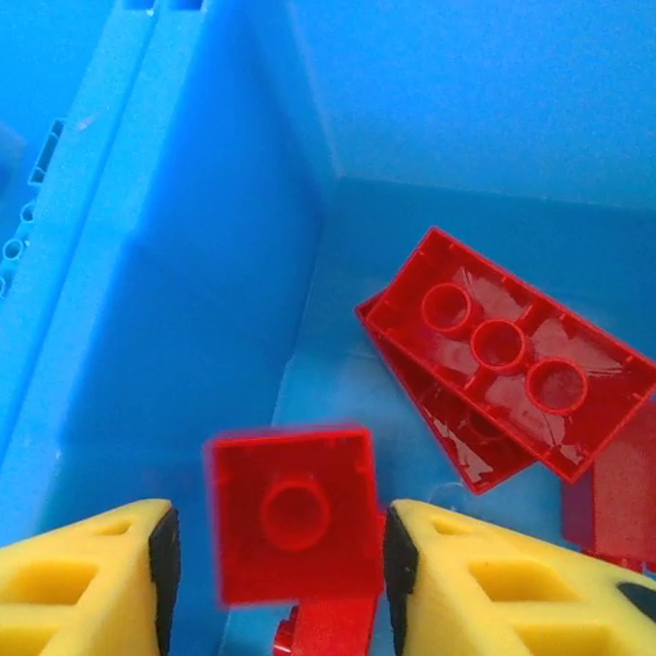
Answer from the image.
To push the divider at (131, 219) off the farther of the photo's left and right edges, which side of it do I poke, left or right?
left
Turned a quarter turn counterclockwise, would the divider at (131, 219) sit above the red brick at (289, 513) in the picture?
no
